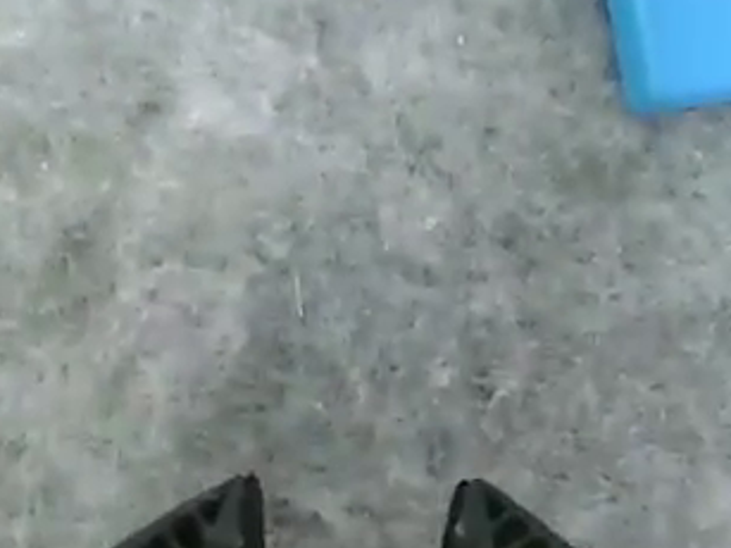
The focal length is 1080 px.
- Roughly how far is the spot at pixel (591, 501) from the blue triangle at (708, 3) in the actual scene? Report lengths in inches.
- 2.7in.
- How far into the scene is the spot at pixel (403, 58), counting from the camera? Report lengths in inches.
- 5.9in.
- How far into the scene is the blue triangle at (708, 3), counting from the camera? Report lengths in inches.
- 5.9in.
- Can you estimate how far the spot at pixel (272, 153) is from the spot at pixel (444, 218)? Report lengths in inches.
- 1.0in.
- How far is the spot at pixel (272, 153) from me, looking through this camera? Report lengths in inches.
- 5.7in.
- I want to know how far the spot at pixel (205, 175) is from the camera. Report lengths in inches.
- 5.6in.
